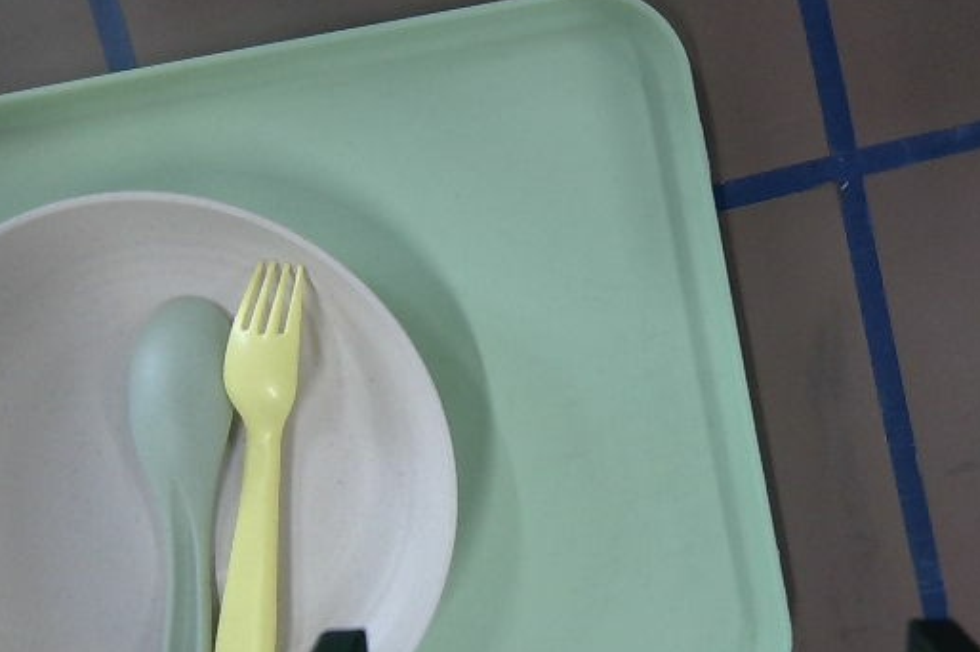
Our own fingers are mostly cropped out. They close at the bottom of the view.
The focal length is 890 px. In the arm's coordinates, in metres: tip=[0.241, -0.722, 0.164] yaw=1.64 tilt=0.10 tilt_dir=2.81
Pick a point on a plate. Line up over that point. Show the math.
Plate: at (56, 538)
Where the gripper would land: (586, 482)
Offset right in the picture: about -0.188 m
Offset up in the picture: about -0.014 m
Picture right, in the arm's axes = (cos(yaw), sin(yaw)) = (cos(1.64), sin(1.64)) = (-0.069, 0.998)
Picture up, in the arm's axes = (-sin(yaw), cos(yaw)) = (-0.998, -0.069)
Move = offset right * picture right + offset up * picture up = -0.188 * (-0.069, 0.998) + (-0.014) * (-0.998, -0.069) = (0.027, -0.187) m
New position = tip + move = (0.241, -0.722) + (0.027, -0.187) = (0.268, -0.909) m
Length of the move = sqrt(0.027^2 + (-0.187)^2) = 0.189 m
Lined up before moving (within 0.02 m)? 0.189 >= 0.02, so no
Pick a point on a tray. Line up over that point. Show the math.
Tray: at (496, 161)
Where the gripper would land: (586, 482)
Offset right in the picture: about -0.030 m
Offset up in the picture: about 0.115 m
Picture right, in the arm's axes = (cos(yaw), sin(yaw)) = (cos(1.64), sin(1.64)) = (-0.069, 0.998)
Picture up, in the arm's axes = (-sin(yaw), cos(yaw)) = (-0.998, -0.069)
Move = offset right * picture right + offset up * picture up = -0.030 * (-0.069, 0.998) + 0.115 * (-0.998, -0.069) = (-0.113, -0.038) m
New position = tip + move = (0.241, -0.722) + (-0.113, -0.038) = (0.128, -0.760) m
Length of the move = sqrt((-0.113)^2 + (-0.038)^2) = 0.119 m
Lined up before moving (within 0.02 m)? 0.119 >= 0.02, so no
